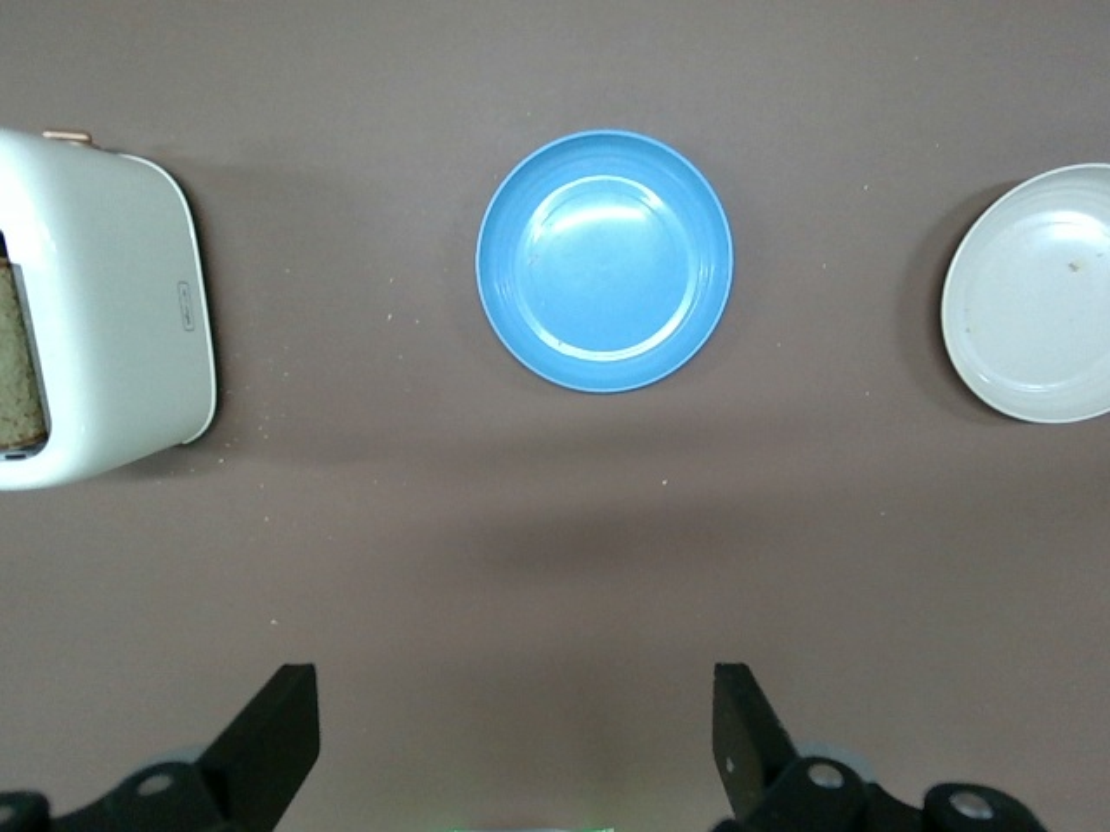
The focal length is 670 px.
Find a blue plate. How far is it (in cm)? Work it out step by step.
Location: (602, 259)
Opposite edges: (512, 353), (695, 170)
Size in pixels = √((695 − 512)² + (353 − 170)²) = 259 px
True size ≈ 19.8 cm
Depth = focal length × true size / size in pixels = 670 × 19.8 / 259 = 51.2 cm
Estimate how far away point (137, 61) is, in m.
0.518
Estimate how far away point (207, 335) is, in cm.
54.3
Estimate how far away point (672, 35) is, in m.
0.505
